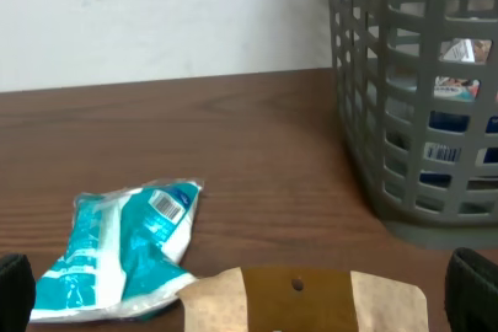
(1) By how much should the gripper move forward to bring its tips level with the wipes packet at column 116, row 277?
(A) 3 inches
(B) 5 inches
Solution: B
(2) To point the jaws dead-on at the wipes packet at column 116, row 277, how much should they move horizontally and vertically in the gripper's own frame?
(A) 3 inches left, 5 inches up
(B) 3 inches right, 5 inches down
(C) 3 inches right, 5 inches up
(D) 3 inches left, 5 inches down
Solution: D
